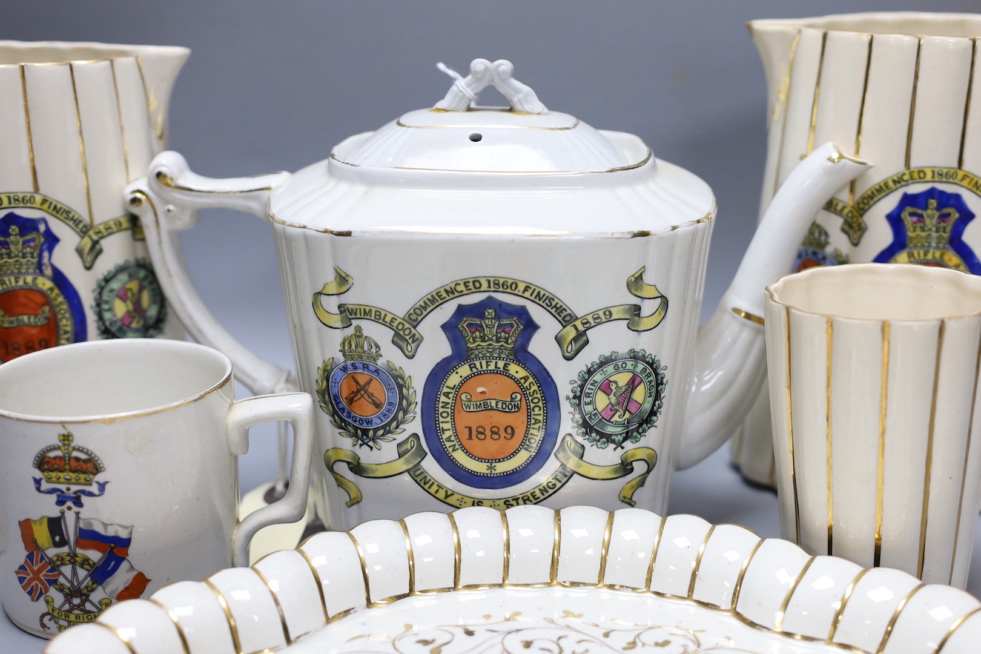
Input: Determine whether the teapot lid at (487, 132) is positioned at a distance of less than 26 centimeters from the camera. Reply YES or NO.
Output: NO
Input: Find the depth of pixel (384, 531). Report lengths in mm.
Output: 544 millimeters
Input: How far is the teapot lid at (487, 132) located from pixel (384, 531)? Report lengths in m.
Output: 0.139 meters
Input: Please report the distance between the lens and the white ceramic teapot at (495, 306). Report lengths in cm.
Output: 55.1 centimeters
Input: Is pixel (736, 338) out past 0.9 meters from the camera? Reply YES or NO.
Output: NO
